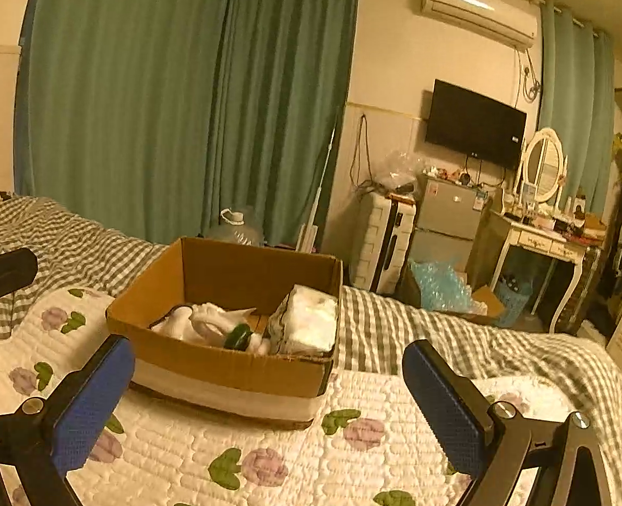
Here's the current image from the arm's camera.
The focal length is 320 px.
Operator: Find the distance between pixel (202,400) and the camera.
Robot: ~28.4 cm
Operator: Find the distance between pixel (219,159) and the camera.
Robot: ~217.2 cm
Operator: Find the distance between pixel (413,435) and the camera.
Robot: ~30.3 cm
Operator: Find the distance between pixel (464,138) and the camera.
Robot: ~188.2 cm
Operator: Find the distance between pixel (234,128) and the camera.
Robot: ~212.3 cm
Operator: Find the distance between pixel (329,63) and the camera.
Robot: ~193.3 cm
